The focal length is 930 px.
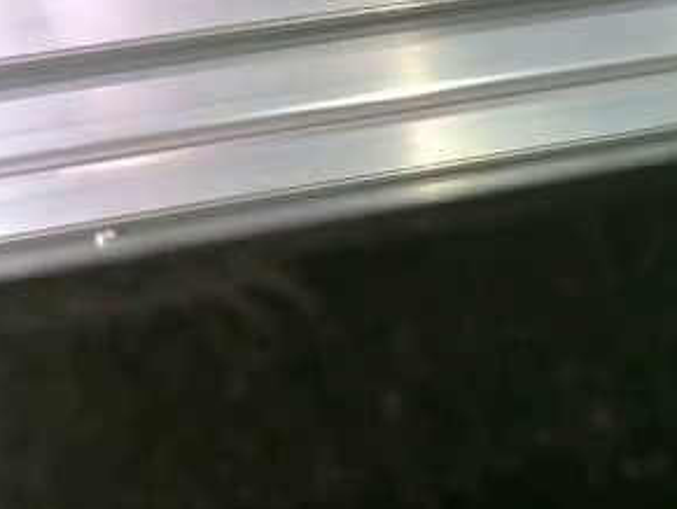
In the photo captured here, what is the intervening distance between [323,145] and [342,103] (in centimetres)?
1.2

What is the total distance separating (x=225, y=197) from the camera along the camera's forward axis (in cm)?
20.9

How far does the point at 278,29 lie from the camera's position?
0.734 feet

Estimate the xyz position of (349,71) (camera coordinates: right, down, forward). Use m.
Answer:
(0.002, -0.043, 0.225)

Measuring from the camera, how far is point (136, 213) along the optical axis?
0.204 metres

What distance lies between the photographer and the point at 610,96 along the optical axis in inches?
9.27

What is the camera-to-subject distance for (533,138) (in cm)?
22.6

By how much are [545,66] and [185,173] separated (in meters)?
0.092

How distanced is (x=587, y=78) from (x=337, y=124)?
0.064 metres

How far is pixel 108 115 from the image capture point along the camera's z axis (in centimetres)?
21.1

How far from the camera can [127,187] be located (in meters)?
0.207

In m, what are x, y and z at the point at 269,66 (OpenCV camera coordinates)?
(-0.016, -0.043, 0.222)

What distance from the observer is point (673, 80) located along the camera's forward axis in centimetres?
24.0

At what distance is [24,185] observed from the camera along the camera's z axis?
20.3 centimetres

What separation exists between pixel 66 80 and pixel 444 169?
0.088 m

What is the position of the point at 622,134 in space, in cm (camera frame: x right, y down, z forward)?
(6.8, -2.8, 23.0)

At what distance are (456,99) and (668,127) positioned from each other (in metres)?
0.052
